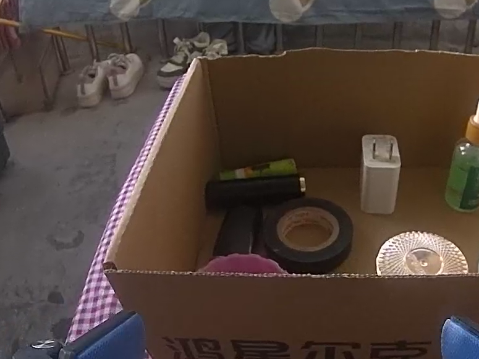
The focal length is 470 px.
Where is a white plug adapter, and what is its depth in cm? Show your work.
Pixel: (380, 175)
Endpoints: (379, 214), (381, 134)
Size in the image = √((381 − 379)² + (214 − 134)²) = 80 px
Real size ≈ 6.0 cm
Depth = focal length × real size ÷ size in the image = 470 × 6.0 ÷ 80 = 35.2 cm
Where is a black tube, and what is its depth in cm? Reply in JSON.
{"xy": [253, 191], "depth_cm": 35.3}
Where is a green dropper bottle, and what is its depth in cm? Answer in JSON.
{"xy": [471, 160], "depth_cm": 32.1}
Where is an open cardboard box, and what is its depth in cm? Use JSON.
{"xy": [403, 314], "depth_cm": 19.7}
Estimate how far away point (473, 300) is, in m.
0.189
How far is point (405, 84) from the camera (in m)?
0.345
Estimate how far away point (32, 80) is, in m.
1.449
